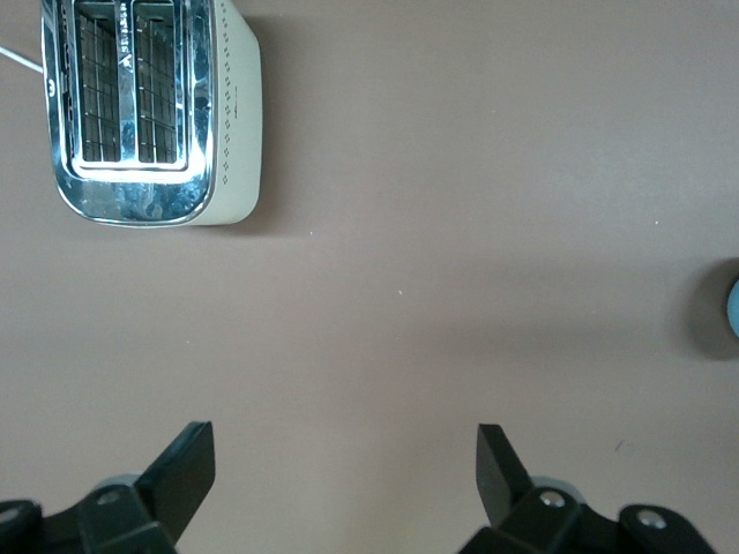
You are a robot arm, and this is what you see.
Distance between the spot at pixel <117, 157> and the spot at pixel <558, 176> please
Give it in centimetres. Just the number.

50.4

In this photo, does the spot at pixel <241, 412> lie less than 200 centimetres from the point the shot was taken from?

yes

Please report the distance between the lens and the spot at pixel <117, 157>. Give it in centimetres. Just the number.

42.9

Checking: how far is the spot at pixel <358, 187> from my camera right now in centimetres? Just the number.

57.6

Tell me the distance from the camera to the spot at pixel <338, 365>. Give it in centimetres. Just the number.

60.7

